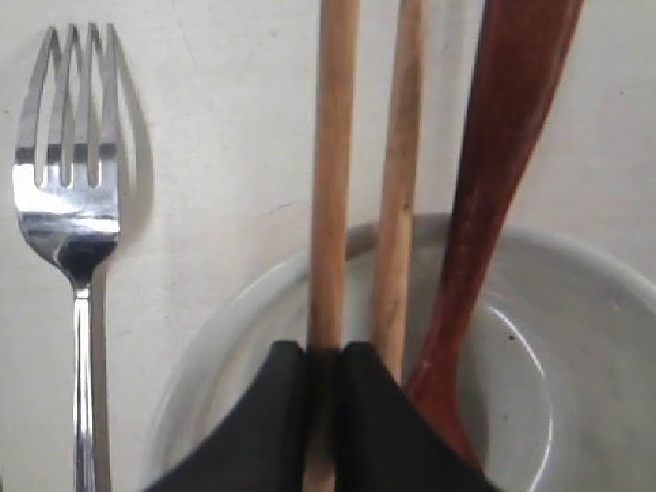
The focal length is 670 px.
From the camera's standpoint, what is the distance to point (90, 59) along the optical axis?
0.596ft

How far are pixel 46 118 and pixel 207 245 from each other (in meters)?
0.06

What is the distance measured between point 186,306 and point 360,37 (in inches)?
3.56

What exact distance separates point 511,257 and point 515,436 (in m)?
0.06

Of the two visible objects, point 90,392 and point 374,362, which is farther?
point 90,392

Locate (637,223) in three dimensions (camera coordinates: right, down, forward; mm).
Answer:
(85, -6, 189)

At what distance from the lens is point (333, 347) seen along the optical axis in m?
0.12

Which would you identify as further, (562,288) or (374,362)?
(562,288)

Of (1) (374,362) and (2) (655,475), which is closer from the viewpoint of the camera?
(1) (374,362)

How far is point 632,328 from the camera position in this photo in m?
0.15

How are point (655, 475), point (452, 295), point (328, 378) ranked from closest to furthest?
point (328, 378) < point (452, 295) < point (655, 475)

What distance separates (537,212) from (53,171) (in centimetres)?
13.2

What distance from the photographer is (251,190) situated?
0.617ft

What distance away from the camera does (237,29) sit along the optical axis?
0.18m

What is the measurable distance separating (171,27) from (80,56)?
26 millimetres

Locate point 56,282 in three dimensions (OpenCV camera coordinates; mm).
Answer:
(-79, 10, 192)

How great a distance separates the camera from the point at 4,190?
0.19 m

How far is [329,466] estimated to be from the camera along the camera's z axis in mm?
103

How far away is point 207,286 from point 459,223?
0.287 ft

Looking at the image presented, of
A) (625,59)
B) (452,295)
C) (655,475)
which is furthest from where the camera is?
(625,59)

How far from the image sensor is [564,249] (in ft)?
0.44

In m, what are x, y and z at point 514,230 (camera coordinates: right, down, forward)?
(0.037, -0.003, 0.135)

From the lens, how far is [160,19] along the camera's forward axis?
7.13 inches
